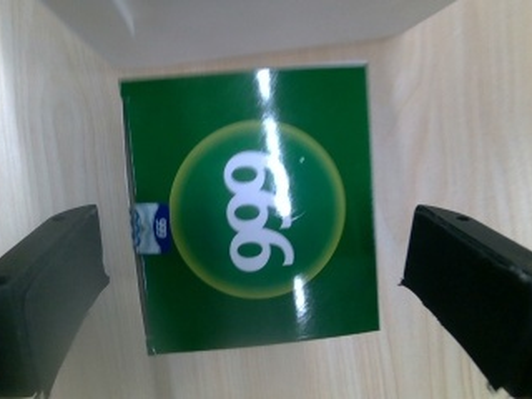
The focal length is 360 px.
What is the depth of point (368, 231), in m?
0.114
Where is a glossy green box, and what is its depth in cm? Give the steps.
Location: (248, 138)
Edge pixels: (242, 72), (268, 343)
Size in the image = sqrt((268 - 242)^2 + (343 - 72)^2) = 272 px
Real size: about 8.5 cm
Depth = focal length * real size / size in the image = 360 * 8.5 / 272 = 11.2 cm
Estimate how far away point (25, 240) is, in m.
0.079
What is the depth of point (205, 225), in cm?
11.2
